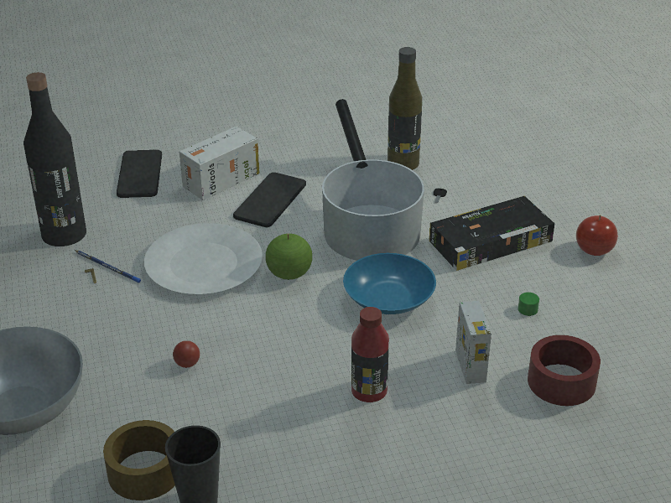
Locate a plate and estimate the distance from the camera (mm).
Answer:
(203,258), 1894 mm

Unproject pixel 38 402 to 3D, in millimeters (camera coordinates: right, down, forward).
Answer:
(-422, 215, 1623)

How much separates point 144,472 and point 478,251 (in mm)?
689

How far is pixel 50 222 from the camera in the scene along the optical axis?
74.80 inches

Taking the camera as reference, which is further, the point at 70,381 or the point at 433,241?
the point at 433,241

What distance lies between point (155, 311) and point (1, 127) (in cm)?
67.8

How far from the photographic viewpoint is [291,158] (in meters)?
2.15

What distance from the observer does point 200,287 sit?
1.82 m

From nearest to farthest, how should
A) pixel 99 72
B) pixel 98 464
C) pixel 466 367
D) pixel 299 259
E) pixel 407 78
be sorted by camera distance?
pixel 98 464
pixel 466 367
pixel 299 259
pixel 407 78
pixel 99 72

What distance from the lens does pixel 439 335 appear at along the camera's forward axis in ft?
5.72

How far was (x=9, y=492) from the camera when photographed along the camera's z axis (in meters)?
1.50

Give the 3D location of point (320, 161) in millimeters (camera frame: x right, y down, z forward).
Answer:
(-28, -169, 2141)

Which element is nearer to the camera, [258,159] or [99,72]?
[258,159]

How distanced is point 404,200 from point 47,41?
3.346 ft

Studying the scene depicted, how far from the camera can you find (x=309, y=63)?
8.063ft

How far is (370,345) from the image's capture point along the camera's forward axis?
5.138 ft

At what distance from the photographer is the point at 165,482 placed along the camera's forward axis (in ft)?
4.86

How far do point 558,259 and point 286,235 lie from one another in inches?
17.88
